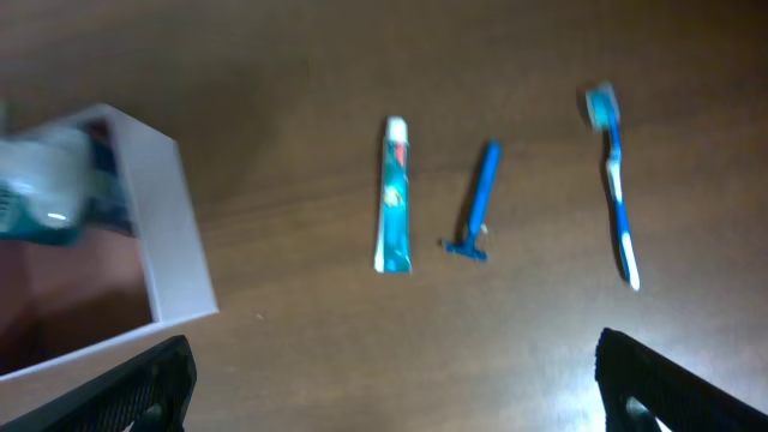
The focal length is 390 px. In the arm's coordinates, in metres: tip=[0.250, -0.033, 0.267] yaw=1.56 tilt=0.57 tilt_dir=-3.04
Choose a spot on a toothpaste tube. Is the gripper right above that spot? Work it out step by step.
Toothpaste tube: at (393, 244)
Where the gripper would land: (403, 290)
Offset right in the image ≈ -0.009 m
Offset up in the image ≈ 0.044 m
Image right, in the arm's axes = (cos(yaw), sin(yaw)) = (cos(1.56), sin(1.56)) = (0.011, 1.000)
Image up, in the arm's axes = (-sin(yaw), cos(yaw)) = (-1.000, 0.011)
Move = offset right × image right + offset up × image up = -0.009 × (0.011, 1.000) + 0.044 × (-1.000, 0.011) = (-0.044, -0.009) m
Target = tip + move = (0.250, -0.033) + (-0.044, -0.009) = (0.206, -0.042) m
Length of the move = √((-0.044)² + (-0.009)²) = 0.045 m
Lined up (within 0.02 m)? 0.045 ≥ 0.02, so no
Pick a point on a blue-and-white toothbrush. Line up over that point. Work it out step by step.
Blue-and-white toothbrush: at (601, 97)
Where the gripper would land: (403, 290)
Offset right in the image ≈ 0.193 m
Offset up in the image ≈ 0.186 m
Image right, in the arm's axes = (cos(yaw), sin(yaw)) = (cos(1.56), sin(1.56)) = (0.011, 1.000)
Image up, in the arm's axes = (-sin(yaw), cos(yaw)) = (-1.000, 0.011)
Move = offset right × image right + offset up × image up = 0.193 × (0.011, 1.000) + 0.186 × (-1.000, 0.011) = (-0.184, 0.195) m
Target = tip + move = (0.250, -0.033) + (-0.184, 0.195) = (0.066, 0.162) m
Length of the move = √((-0.184)² + 0.195²) = 0.268 m
Lined up already (within 0.02 m)? 0.268 ≥ 0.02, so no
